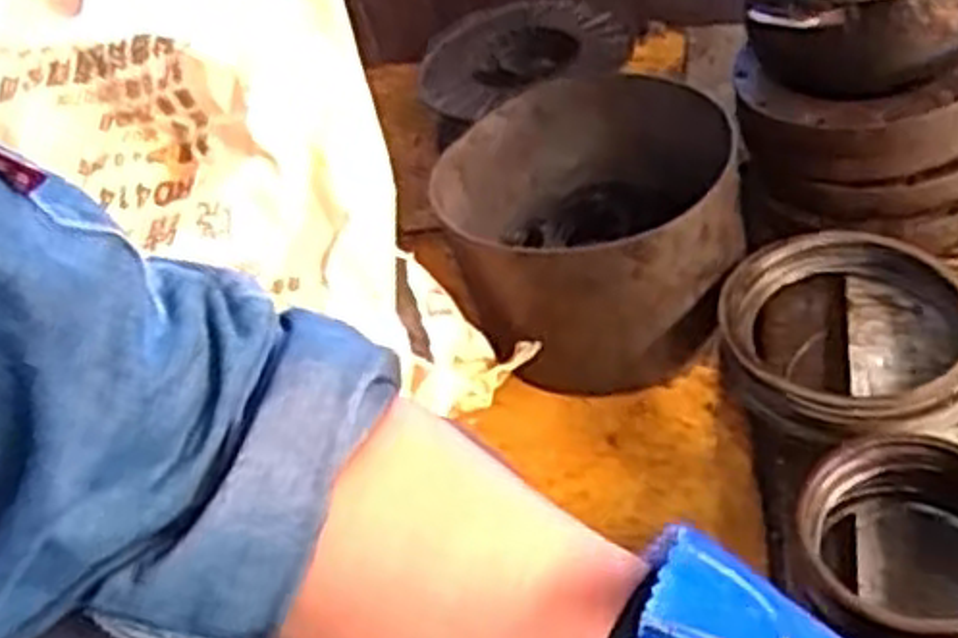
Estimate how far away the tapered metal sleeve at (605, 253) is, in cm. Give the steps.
Edges: (587, 76), (585, 397)
True span ≈ 28.2 cm
Span in the image = √((587 − 585)² + (397 − 76)²) = 321 px
Focal length ≈ 1180 px
Depth = focal length × true span ÷ span in the image = 1180 × 28.2 ÷ 321 = 103.7 cm
